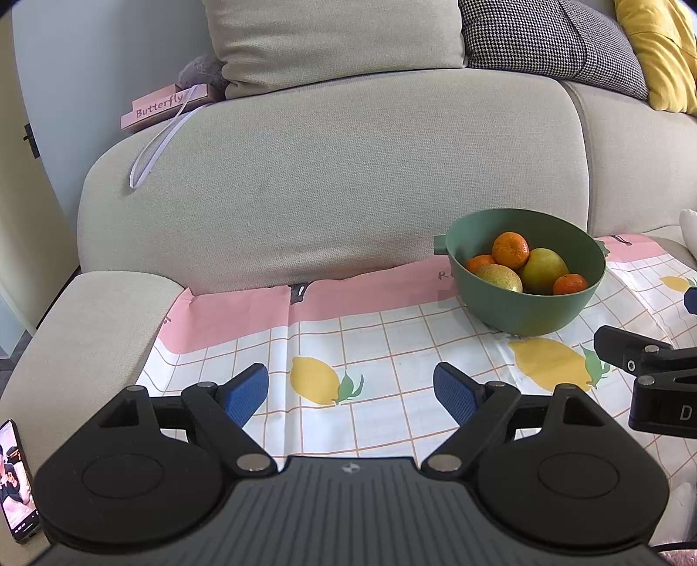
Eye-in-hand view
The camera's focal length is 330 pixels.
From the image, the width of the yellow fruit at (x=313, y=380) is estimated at 5.2 cm.
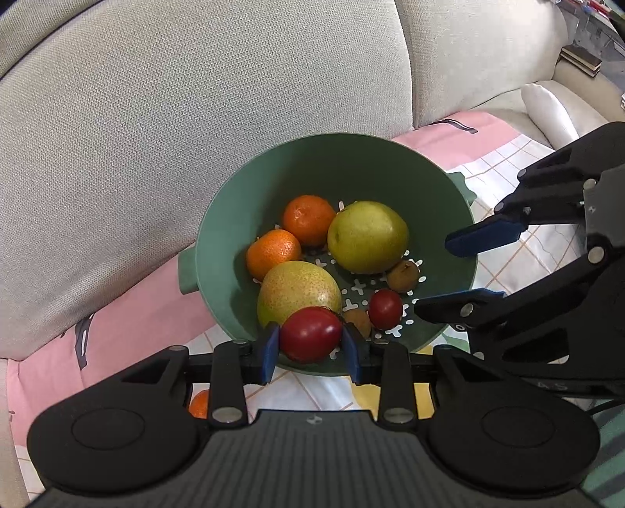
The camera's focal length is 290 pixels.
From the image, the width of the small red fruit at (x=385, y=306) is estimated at 2.6 cm.
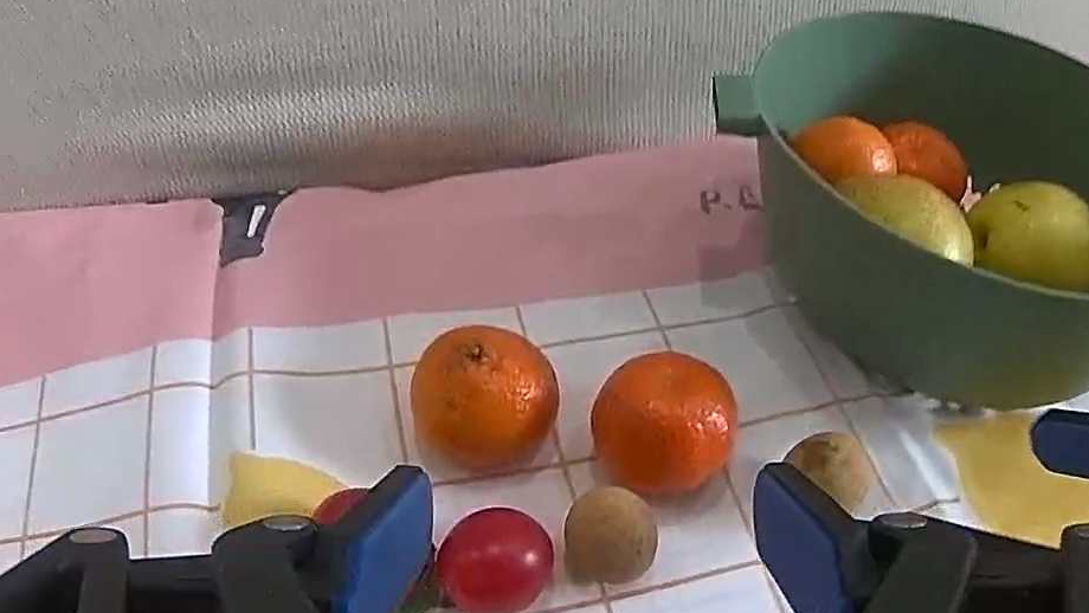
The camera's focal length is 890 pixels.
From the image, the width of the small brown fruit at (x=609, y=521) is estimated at 2.6 cm.
